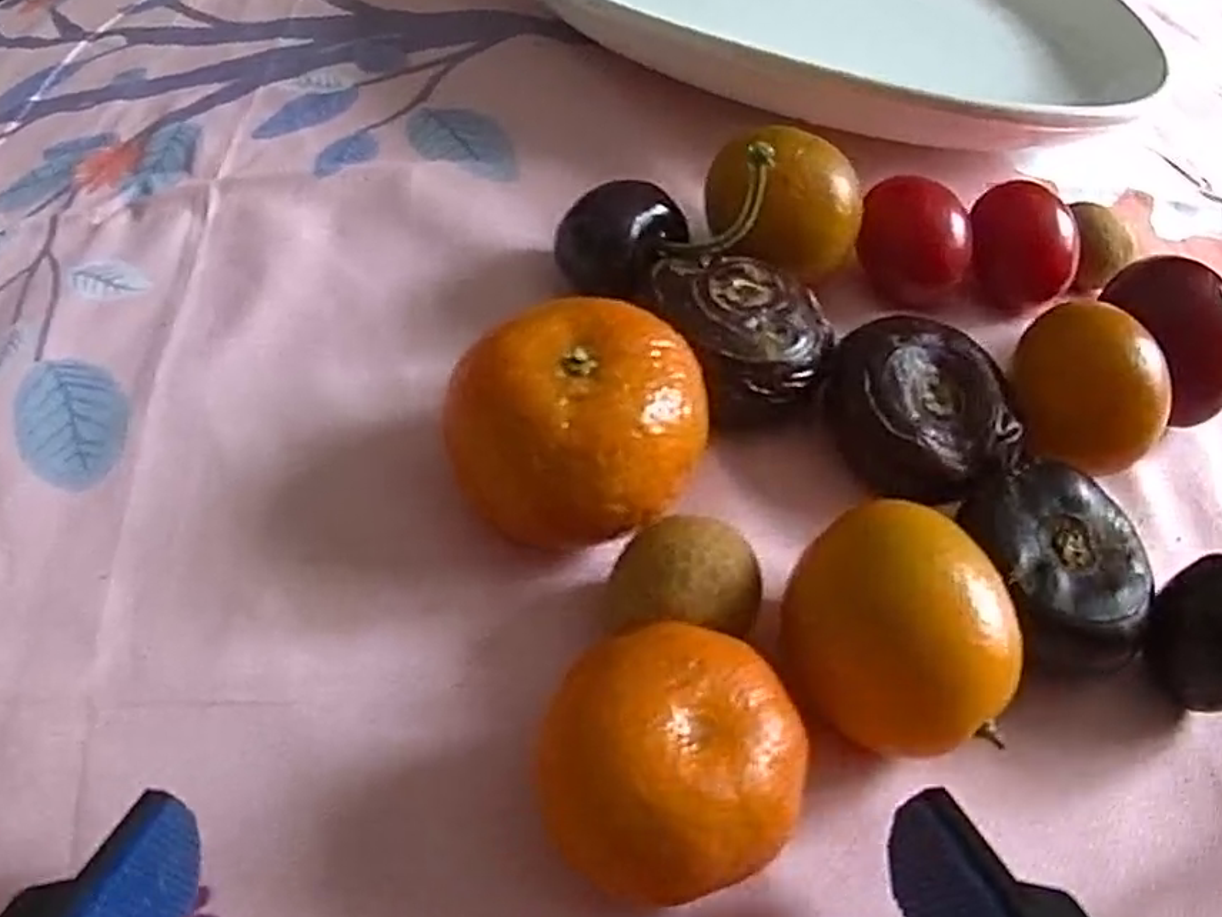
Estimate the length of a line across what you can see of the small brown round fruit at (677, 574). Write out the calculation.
Physical span ≈ 2.3 cm
Edges: (611, 572), (761, 578)
Span in the image = √((761 - 611)² + (578 - 572)²) = 150 px
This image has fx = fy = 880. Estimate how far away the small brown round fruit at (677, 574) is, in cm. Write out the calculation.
Distance from the camera = focal length × physical span / span in the image = 880 × 2.3 / 150 = 13.5 cm
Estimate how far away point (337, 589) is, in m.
0.151
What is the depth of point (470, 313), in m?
0.187
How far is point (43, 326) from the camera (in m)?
0.190
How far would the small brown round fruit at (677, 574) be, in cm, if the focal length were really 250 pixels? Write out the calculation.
Distance from the camera = focal length × physical span / span in the image = 250 × 2.3 / 150 = 3.8 cm
